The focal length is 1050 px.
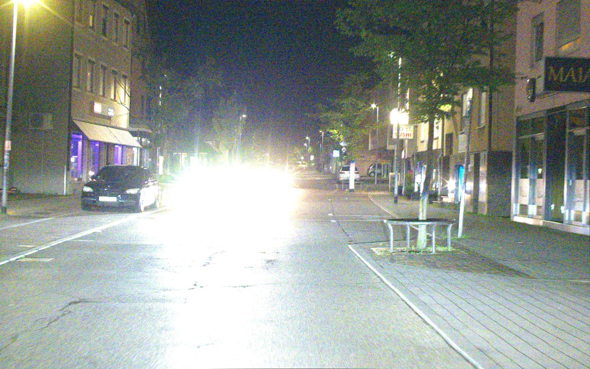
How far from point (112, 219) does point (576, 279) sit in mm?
17224

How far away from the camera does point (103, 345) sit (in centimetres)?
915

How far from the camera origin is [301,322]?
35.9ft

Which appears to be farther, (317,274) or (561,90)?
(561,90)

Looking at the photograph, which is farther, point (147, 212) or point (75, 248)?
point (147, 212)

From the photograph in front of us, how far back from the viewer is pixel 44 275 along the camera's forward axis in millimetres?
14805

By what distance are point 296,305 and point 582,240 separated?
12089 mm

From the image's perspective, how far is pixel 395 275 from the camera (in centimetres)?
1521

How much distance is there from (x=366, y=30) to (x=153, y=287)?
24.3ft

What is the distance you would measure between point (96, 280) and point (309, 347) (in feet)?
18.7

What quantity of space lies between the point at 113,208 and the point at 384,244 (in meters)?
13.1

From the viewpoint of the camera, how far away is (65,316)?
10823 mm

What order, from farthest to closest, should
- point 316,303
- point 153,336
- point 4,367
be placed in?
point 316,303
point 153,336
point 4,367

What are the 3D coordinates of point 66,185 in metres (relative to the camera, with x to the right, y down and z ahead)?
(-9.45, 0.20, 43.91)

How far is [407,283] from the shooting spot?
14.4 meters

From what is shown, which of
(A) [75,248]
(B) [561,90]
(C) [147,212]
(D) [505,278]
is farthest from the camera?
(C) [147,212]

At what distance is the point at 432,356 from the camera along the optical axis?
8930mm

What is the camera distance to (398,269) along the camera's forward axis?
16234 millimetres

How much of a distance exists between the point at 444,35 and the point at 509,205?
15.5 m

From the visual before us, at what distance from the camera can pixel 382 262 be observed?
17427 mm

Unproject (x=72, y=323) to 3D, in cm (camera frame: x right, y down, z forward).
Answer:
(-218, 140, 1039)

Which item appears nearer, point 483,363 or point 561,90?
point 483,363

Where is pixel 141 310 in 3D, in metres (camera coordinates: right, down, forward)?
(-1.64, 1.39, 11.39)
